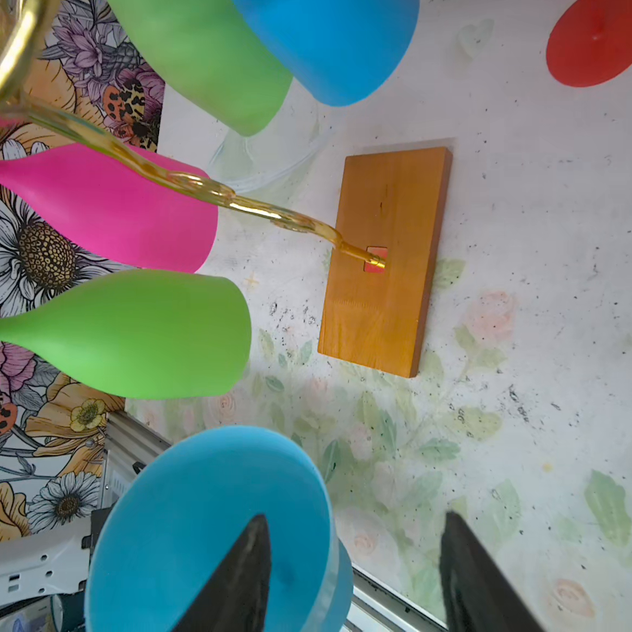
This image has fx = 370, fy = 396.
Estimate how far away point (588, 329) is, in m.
0.297
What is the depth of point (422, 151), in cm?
36.3
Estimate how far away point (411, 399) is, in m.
0.380
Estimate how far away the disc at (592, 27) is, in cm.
31.7
